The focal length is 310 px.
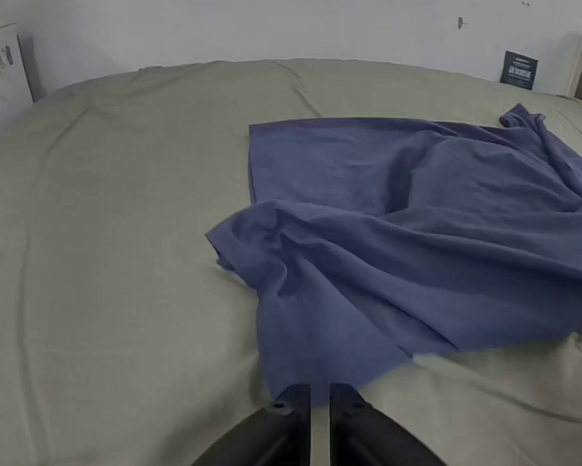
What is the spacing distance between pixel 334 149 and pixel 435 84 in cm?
51.6

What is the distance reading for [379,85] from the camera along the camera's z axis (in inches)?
24.12

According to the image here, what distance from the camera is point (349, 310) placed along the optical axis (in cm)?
16.0

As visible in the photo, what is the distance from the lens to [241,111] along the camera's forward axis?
0.467 metres

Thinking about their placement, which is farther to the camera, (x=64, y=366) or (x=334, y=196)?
(x=334, y=196)

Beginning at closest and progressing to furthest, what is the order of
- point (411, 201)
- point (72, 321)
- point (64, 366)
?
point (64, 366)
point (72, 321)
point (411, 201)

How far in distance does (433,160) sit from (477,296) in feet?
0.624

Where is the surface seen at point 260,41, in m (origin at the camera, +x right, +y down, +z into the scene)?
(-0.112, -0.635, 0.924)

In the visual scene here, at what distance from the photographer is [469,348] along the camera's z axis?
0.527 feet

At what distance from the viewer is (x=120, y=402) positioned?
0.482ft

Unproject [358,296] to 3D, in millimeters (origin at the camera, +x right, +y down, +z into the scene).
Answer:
(40, 38, 181)

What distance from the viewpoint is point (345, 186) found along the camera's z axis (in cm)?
29.2

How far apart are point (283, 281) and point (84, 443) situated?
156mm

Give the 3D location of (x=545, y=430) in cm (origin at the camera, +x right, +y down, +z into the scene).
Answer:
(14.6, 11.5, 11.6)

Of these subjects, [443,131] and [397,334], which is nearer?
[397,334]

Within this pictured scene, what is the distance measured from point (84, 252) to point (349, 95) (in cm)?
48.6

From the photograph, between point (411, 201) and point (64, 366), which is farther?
point (411, 201)

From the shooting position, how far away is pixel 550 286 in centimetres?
17.1

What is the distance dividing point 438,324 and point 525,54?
4.377 ft

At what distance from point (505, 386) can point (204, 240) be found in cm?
23.9

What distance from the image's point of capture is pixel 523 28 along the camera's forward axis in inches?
31.87

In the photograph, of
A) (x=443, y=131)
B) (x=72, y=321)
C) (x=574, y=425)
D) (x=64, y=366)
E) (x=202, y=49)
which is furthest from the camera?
(x=202, y=49)

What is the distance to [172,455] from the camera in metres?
0.127
